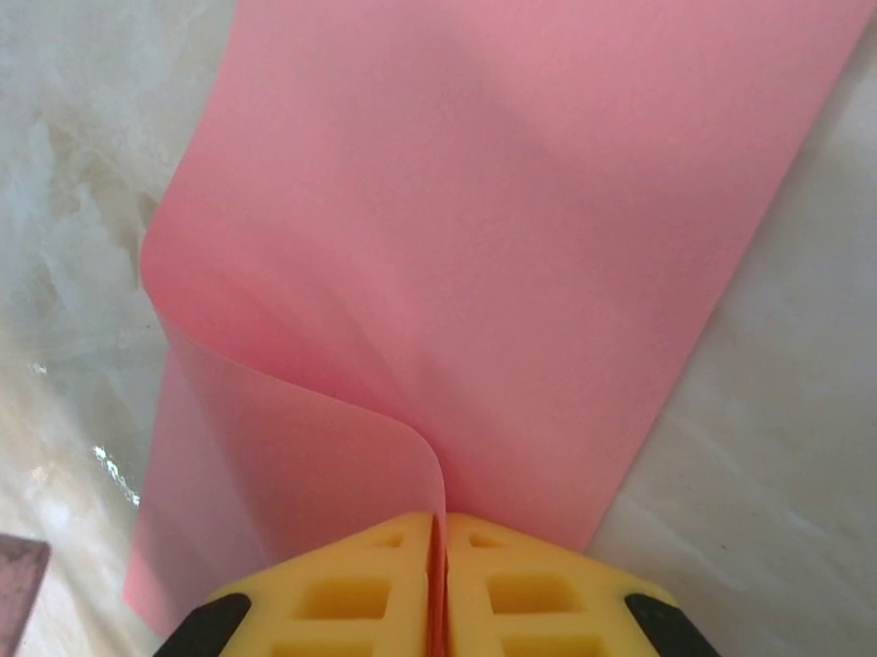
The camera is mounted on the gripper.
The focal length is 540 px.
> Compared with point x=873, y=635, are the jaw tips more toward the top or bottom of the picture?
Top
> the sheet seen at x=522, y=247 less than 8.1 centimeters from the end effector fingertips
Yes
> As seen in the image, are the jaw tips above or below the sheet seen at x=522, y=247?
Below
